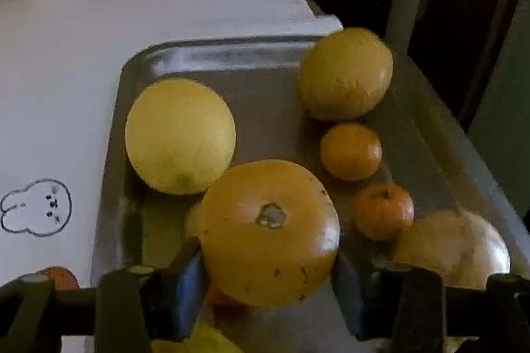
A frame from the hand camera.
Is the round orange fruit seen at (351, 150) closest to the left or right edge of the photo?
right
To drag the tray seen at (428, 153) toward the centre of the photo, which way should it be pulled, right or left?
left
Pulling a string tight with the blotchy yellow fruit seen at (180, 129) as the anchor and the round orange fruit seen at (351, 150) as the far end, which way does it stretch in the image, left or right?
right
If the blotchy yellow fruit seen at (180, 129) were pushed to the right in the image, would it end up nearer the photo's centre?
yes
